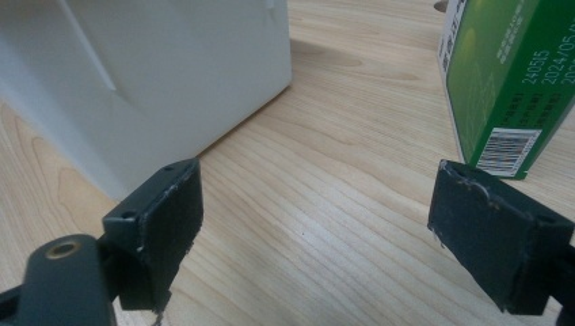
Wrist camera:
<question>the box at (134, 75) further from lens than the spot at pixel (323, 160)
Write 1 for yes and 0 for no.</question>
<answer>0</answer>
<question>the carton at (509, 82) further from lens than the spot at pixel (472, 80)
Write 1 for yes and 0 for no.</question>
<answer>0</answer>
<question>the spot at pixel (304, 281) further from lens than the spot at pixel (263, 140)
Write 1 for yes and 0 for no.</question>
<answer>0</answer>
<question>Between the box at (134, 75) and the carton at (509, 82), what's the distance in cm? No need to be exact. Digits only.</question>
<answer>16</answer>
